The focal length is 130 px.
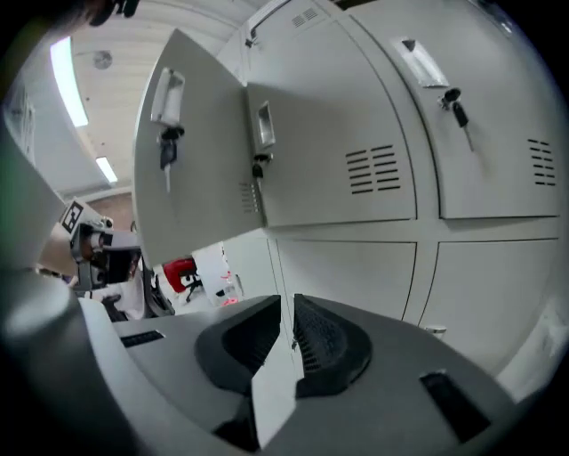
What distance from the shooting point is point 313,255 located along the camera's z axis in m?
0.253

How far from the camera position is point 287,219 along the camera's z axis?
0.883 ft

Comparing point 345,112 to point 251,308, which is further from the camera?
point 345,112

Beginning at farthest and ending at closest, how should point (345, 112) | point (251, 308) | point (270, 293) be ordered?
point (270, 293) > point (345, 112) > point (251, 308)

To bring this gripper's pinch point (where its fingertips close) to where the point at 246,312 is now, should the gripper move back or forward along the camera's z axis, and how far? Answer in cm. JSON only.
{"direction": "back", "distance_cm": 2.9}

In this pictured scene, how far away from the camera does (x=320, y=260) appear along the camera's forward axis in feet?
0.804

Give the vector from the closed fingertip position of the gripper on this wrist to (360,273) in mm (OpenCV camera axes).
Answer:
(130, 22, 93)

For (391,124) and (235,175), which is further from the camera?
(235,175)

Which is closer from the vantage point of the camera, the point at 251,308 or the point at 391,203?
the point at 251,308

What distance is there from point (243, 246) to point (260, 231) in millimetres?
114

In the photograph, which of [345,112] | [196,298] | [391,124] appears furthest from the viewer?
[196,298]

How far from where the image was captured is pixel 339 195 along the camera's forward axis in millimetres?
195

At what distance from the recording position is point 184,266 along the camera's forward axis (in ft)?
5.111

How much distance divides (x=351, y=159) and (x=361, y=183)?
0.121ft

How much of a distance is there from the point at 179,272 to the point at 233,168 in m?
1.974

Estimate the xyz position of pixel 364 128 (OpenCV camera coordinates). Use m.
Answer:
(0.111, -0.140, 0.147)

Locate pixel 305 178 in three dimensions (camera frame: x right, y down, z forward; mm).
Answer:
(35, -87, 226)

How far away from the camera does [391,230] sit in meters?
0.158

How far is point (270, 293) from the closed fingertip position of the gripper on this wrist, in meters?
0.306

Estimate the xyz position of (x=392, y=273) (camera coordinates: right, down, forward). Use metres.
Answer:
(0.160, 0.068, 0.165)

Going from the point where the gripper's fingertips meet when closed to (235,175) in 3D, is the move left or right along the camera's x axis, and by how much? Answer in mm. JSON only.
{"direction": "left", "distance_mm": 91}

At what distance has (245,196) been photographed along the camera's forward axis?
10.46 inches

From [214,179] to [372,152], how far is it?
247 millimetres

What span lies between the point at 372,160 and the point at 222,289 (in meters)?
1.852

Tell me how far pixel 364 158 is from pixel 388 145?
0.039 metres

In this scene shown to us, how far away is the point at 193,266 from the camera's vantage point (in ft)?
5.405

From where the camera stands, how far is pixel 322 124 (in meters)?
0.183
